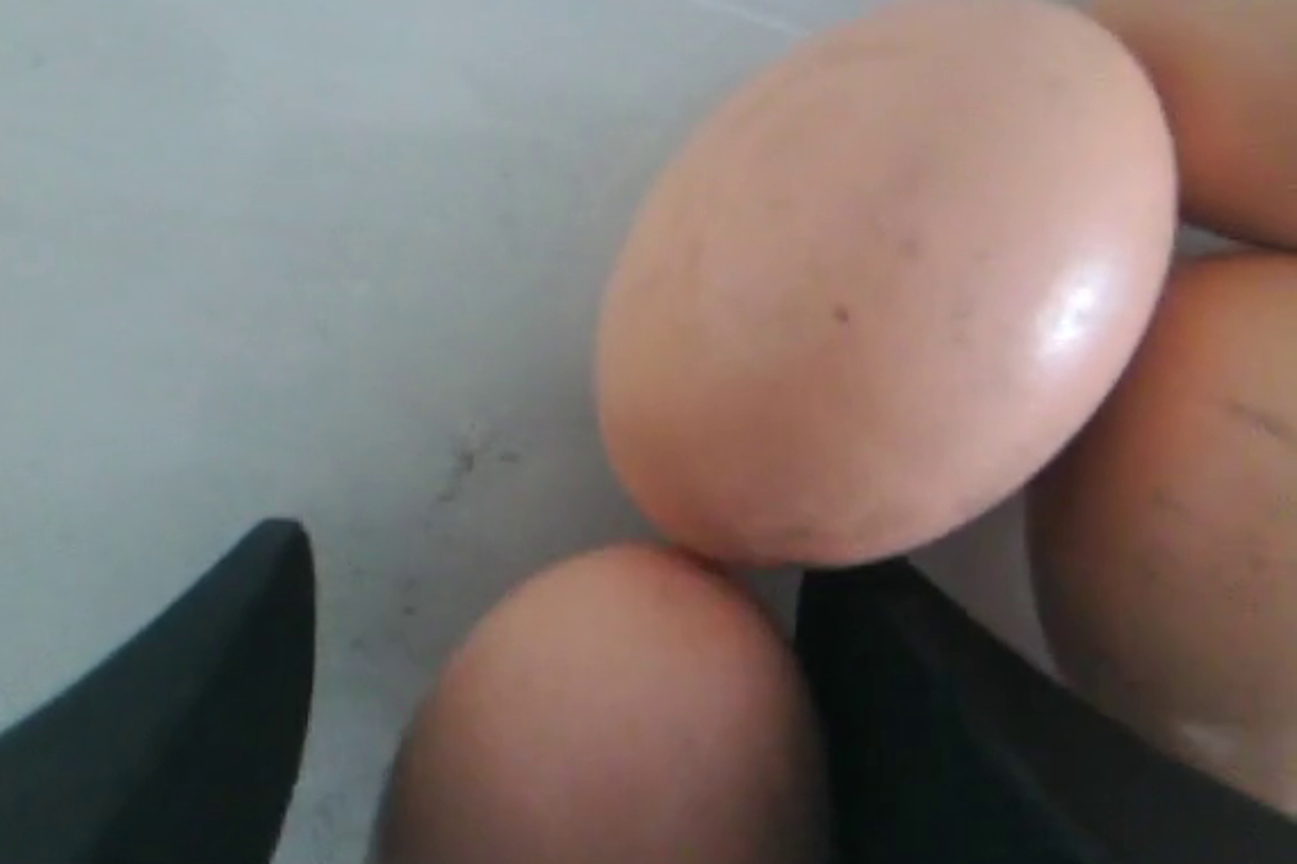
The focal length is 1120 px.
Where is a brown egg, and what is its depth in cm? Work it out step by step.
Position in the image: (883, 288)
Endpoints: (651, 516), (1120, 47)
Size in pixels = √((1120 − 651)² + (516 − 47)²) = 663 px
Real size ≈ 5.5 cm
Depth = focal length × real size ÷ size in pixels = 1120 × 5.5 ÷ 663 = 9.3 cm
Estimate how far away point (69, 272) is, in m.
0.13
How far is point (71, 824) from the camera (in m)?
0.07
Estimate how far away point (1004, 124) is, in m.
0.09
